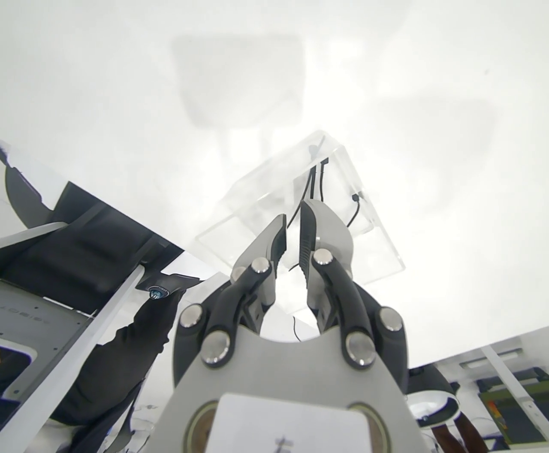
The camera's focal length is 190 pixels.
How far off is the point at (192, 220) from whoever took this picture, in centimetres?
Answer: roughly 15.1 centimetres
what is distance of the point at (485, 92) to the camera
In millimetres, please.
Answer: roughly 106 millimetres
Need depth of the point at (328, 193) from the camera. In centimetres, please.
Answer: roughly 13.8 centimetres
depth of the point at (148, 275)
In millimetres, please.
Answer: roughly 608 millimetres
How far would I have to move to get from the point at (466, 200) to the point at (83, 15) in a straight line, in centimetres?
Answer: roughly 25.2 centimetres
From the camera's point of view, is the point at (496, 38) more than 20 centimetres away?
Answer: no
